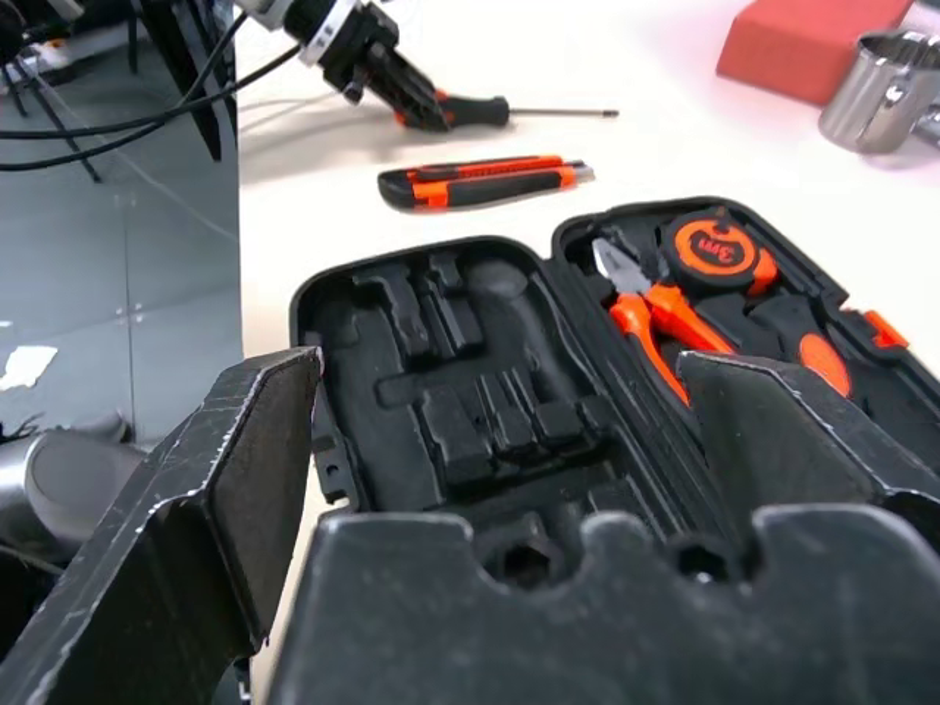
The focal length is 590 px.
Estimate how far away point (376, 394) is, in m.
0.290
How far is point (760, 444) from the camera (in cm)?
7.7
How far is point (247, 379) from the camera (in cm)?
7.5
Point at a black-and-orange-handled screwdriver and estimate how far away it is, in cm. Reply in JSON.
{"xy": [435, 187], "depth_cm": 38.8}
